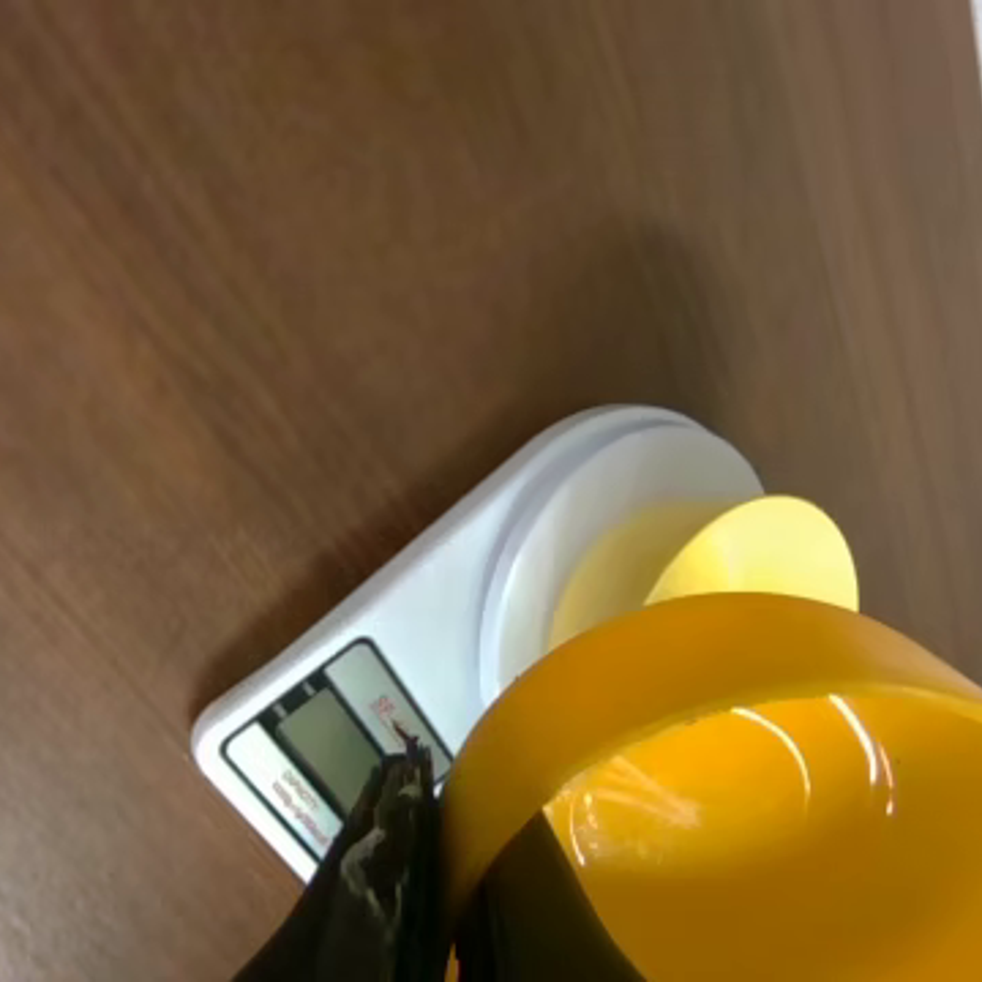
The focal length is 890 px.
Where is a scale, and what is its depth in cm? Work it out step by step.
Pixel: (396, 669)
Edge pixels: (243, 812), (704, 432)
Size in pixels = sqrt((704 - 243)^2 + (812 - 432)^2) = 597 px
Physical size: about 20.3 cm
Depth = focal length * physical size / size in pixels = 890 * 20.3 / 597 = 30.3 cm
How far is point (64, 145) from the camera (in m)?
0.221
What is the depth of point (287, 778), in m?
0.274
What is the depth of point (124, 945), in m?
0.273
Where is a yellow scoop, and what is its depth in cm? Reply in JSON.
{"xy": [827, 822], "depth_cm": 10.7}
